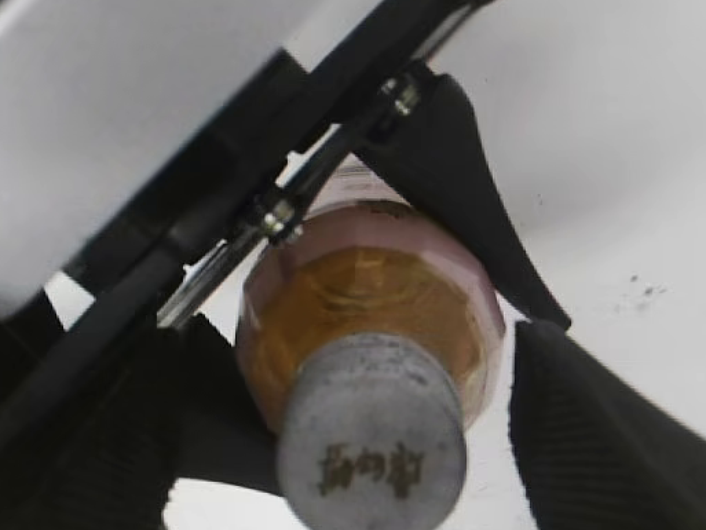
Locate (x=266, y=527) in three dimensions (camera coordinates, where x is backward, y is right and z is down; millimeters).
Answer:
(-340, -43, 129)

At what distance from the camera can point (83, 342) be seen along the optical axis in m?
0.14

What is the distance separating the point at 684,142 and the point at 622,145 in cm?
2.8

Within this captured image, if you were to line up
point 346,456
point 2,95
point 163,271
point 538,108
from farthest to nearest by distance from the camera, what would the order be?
point 538,108
point 163,271
point 346,456
point 2,95

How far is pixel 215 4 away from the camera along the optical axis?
0.07 m

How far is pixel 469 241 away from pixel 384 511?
0.07 meters

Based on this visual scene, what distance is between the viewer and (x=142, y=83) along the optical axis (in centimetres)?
6.8

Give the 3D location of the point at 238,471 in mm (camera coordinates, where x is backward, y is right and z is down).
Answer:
(-151, -25, 45)

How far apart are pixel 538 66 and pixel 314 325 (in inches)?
8.41

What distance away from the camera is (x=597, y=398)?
9.1 centimetres

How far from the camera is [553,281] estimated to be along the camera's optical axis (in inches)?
12.45

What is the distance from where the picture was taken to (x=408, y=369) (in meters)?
0.10

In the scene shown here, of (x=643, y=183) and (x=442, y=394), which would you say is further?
(x=643, y=183)

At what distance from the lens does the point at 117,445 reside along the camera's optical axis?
0.09m

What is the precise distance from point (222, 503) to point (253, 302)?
224 mm

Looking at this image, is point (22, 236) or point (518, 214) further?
point (518, 214)

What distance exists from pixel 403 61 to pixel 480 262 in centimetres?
4.9

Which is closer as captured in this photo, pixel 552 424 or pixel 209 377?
pixel 552 424

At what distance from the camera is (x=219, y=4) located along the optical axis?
68 mm

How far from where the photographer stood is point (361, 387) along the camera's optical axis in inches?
3.89

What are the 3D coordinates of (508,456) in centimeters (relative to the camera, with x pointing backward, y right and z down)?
(-33.2, 7.5, 9.2)

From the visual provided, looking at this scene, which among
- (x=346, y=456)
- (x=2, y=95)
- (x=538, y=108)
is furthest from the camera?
(x=538, y=108)

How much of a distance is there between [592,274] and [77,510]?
10.94 inches
